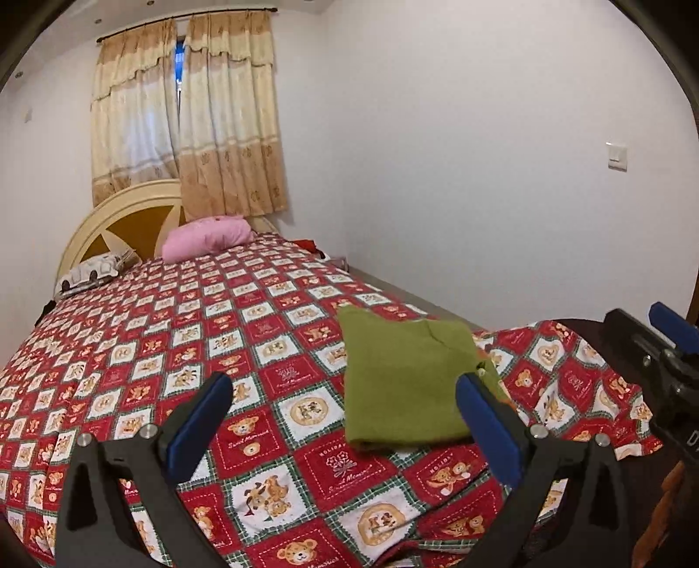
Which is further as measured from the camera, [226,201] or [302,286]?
[226,201]

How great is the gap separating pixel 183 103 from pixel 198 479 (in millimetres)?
1991

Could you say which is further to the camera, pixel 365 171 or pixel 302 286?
pixel 365 171

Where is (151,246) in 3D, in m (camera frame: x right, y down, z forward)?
(-1.257, -0.346, 1.417)

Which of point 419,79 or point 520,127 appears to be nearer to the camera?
point 520,127

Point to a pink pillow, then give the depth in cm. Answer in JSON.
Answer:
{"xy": [205, 238], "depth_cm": 120.3}

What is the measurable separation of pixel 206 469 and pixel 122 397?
0.250 metres

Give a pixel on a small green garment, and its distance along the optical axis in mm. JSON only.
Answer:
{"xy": [411, 380], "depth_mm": 269}

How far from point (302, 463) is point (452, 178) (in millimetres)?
1284

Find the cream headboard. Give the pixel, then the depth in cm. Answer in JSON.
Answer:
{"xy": [127, 219], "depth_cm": 127.1}

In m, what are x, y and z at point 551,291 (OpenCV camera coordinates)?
(0.859, -0.029, 0.854)

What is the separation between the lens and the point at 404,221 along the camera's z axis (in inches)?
59.34

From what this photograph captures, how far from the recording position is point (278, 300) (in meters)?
0.644

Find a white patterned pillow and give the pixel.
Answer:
[94,271]

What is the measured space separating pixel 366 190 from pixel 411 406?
1.667 metres

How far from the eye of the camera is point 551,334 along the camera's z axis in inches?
13.84

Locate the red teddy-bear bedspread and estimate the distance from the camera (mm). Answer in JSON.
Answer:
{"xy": [175, 350], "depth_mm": 465}

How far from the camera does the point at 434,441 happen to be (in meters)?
0.235

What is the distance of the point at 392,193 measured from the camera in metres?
1.499

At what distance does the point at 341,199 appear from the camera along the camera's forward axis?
1962 mm

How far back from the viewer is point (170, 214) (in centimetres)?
141.9

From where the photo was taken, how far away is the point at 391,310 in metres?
0.551
